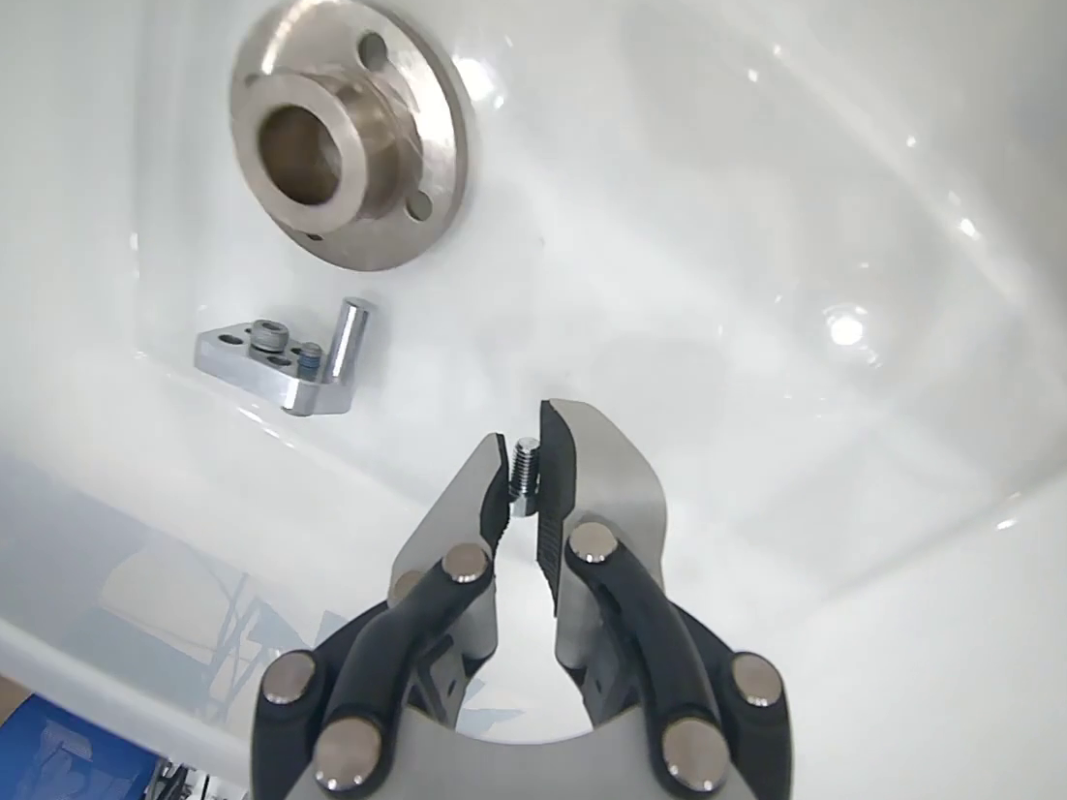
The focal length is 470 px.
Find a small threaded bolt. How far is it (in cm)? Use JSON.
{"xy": [521, 482], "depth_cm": 11.9}
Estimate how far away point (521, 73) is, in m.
0.098
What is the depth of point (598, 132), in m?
0.103
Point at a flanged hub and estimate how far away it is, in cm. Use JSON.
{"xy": [353, 157], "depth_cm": 9.5}
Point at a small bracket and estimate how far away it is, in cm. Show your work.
Position in the image: (277, 361)
Endpoints: (280, 323), (300, 416)
Apparent size = sqrt((300 - 280)^2 + (416 - 323)^2) = 95 px
Actual size ≈ 3.0 cm
Distance = focal length * actual size / apparent size = 470 * 3.0 / 95 = 14.8 cm
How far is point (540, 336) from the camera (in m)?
0.136
